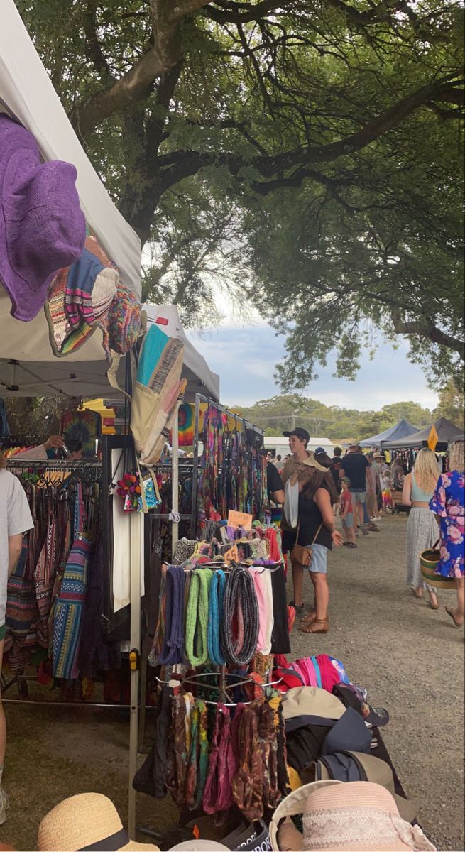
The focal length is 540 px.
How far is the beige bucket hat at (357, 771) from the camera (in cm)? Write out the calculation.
Edge pixels: (316, 761), (415, 806)
Physical size ≈ 31.3 cm
Size in the image = sqrt((415 - 316)^2 + (806 - 761)^2) = 109 px
Depth = focal length * physical size / size in the image = 540 * 31.3 / 109 = 155.1 cm
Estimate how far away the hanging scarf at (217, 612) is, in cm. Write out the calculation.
Edge pixels: (217, 569), (215, 665)
Physical size ≈ 29.7 cm
Size in the image = sqrt((217 - 215)^2 + (665 - 569)^2) = 96 px
Depth = focal length * physical size / size in the image = 540 * 29.7 / 96 = 167.1 cm
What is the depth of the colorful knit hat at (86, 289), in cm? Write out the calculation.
Edge pixels: (116, 268), (51, 349)
Physical size ≈ 25.6 cm
Size in the image = sqrt((116 - 51)^2 + (349 - 268)^2) = 104 px
Depth = focal length * physical size / size in the image = 540 * 25.6 / 104 = 132.9 cm
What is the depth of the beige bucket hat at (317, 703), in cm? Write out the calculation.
Edge pixels: (282, 705), (344, 706)
Physical size ≈ 22.0 cm
Size in the image = sqrt((344 - 282)^2 + (706 - 705)^2) = 62 px
Depth = focal length * physical size / size in the image = 540 * 22.0 / 62 = 191.6 cm
